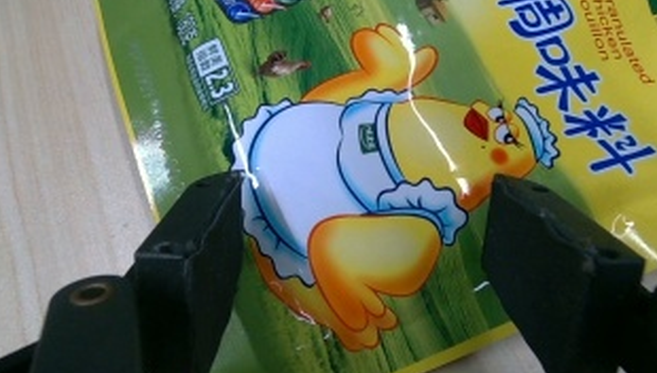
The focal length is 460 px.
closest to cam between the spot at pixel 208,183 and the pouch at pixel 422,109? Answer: the spot at pixel 208,183
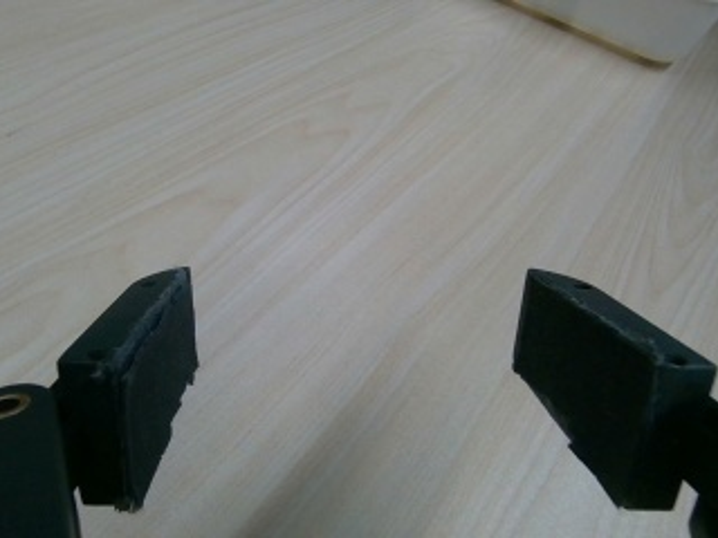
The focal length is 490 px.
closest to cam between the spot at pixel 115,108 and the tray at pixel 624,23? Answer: the spot at pixel 115,108
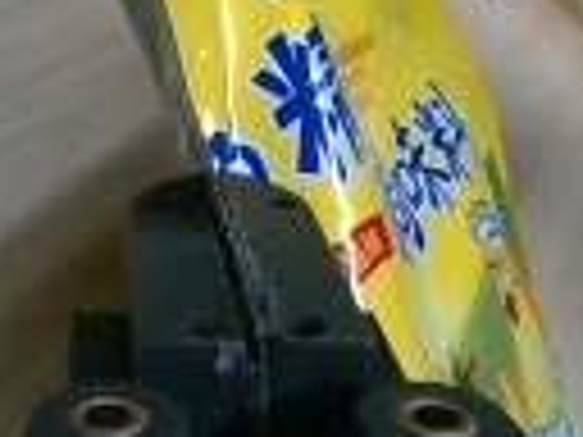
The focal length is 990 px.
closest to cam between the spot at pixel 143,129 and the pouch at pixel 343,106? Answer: the pouch at pixel 343,106
